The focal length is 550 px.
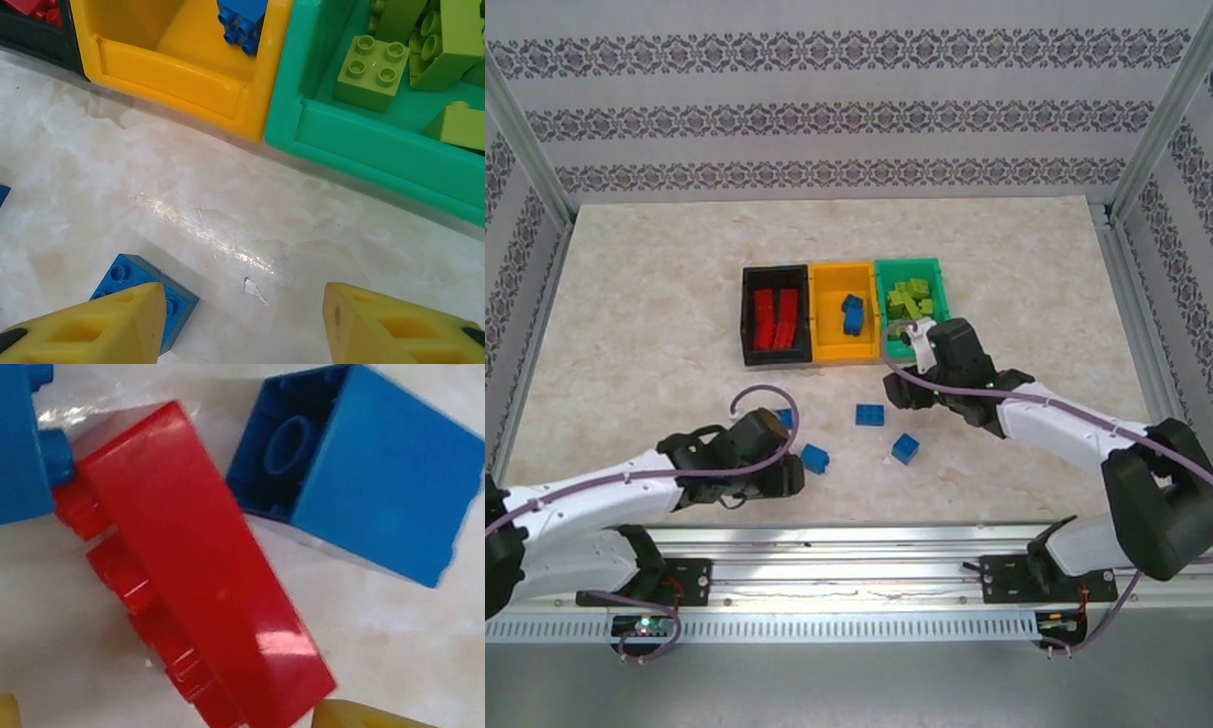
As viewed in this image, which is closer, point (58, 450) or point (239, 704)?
point (58, 450)

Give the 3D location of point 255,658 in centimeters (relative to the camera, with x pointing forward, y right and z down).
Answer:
(10.0, 0.2, 2.0)

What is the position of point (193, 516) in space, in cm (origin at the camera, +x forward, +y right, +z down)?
(8.9, -0.8, -0.5)

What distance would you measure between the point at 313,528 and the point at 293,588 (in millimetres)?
41

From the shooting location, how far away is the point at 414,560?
0.371 ft

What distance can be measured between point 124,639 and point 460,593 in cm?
9.9

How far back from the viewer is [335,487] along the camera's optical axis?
0.331 ft

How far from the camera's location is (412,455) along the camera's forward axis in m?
0.11

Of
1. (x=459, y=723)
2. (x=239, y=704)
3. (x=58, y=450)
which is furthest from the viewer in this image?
(x=459, y=723)

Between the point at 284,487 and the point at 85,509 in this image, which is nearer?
the point at 85,509

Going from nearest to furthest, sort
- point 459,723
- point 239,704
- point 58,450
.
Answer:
1. point 58,450
2. point 239,704
3. point 459,723

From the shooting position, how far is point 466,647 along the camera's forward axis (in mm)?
171

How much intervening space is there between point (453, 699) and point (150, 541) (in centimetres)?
12.4

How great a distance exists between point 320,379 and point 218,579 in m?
0.04

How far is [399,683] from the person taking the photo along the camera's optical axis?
0.530 feet

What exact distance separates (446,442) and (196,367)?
5.3 centimetres

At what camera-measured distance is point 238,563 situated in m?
0.09

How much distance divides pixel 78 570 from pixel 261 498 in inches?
1.62

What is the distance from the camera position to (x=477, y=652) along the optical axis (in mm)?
174

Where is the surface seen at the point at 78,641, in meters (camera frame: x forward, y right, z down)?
(0.115, -0.035, 0.021)

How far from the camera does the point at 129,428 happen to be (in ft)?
0.28

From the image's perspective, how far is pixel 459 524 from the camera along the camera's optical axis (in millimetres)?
117
